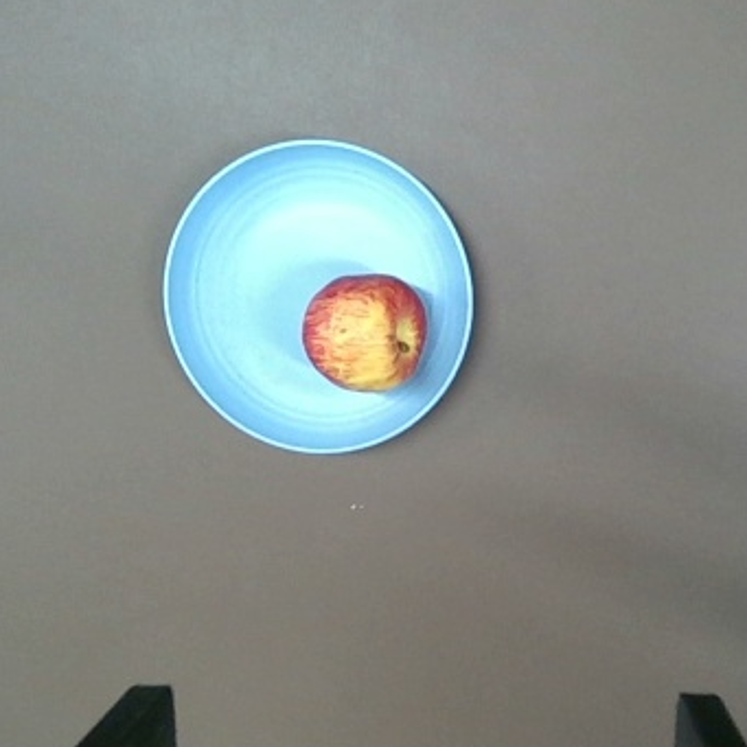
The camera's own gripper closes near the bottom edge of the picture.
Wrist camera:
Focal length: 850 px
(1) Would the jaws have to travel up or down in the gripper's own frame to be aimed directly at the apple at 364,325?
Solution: up
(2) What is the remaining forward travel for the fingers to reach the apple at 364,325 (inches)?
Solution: 13.4 in
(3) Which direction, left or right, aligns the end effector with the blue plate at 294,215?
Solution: left
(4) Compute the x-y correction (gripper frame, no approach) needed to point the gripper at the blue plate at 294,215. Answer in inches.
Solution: left 4.3 in; up 6.3 in
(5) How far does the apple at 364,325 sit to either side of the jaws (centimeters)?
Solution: left 5.7 cm
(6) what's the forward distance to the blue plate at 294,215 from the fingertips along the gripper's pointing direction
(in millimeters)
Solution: 400 mm
